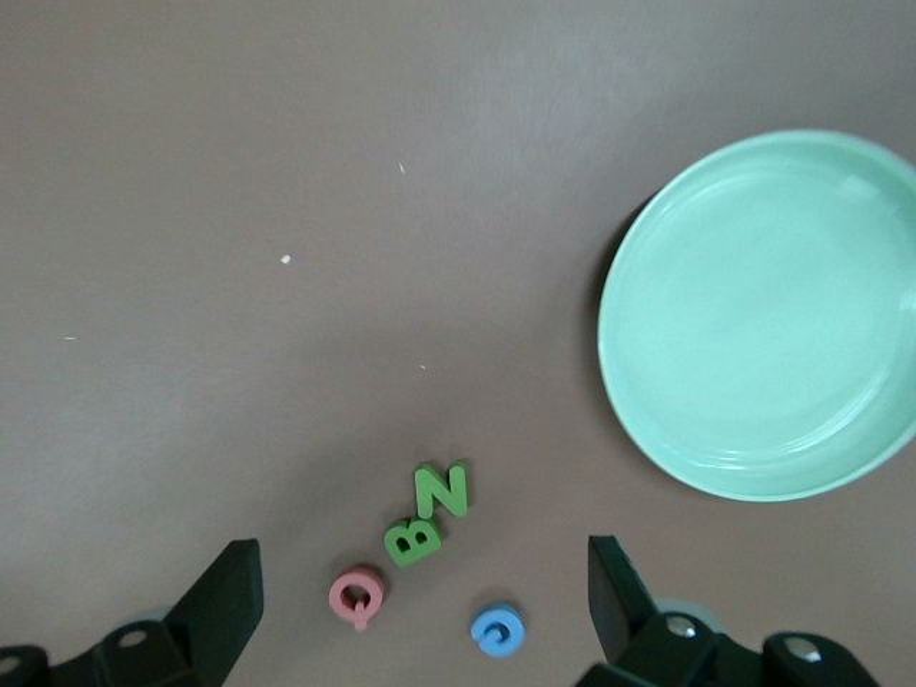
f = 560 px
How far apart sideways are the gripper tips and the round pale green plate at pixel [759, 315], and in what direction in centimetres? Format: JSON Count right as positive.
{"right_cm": 18.2}

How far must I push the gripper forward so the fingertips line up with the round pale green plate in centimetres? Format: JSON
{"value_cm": 15.6}

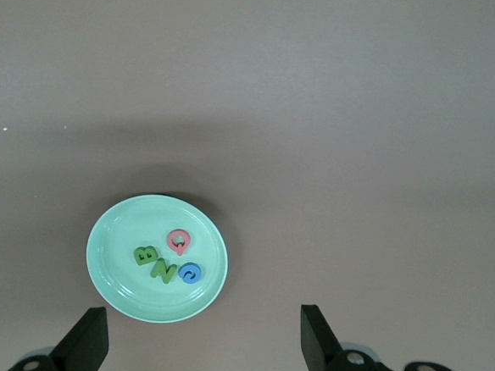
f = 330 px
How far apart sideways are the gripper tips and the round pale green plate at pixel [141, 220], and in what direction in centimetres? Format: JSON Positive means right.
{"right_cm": -10.5}

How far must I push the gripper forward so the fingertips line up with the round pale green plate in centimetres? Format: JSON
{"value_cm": 30.2}

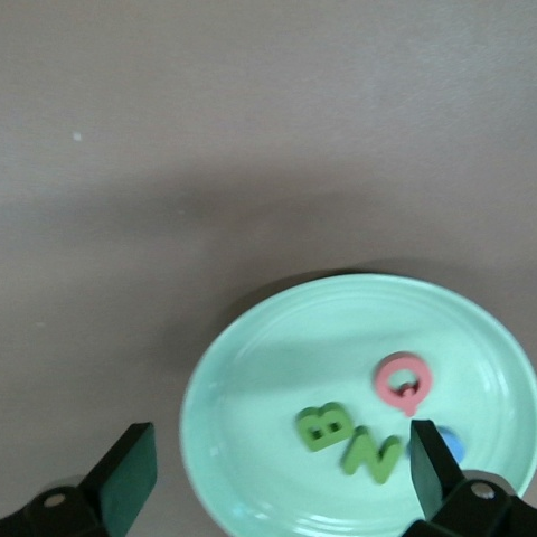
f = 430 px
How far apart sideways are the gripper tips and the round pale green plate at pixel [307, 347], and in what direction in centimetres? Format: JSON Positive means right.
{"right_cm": 0.9}

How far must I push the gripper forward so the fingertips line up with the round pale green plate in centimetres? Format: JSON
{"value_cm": 8.3}

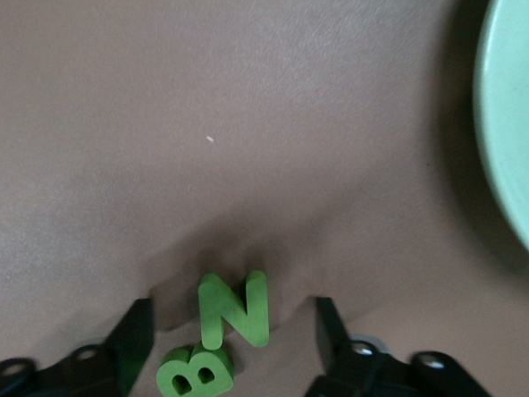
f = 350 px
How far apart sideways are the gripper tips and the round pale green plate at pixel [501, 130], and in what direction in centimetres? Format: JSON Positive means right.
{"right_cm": 10.2}

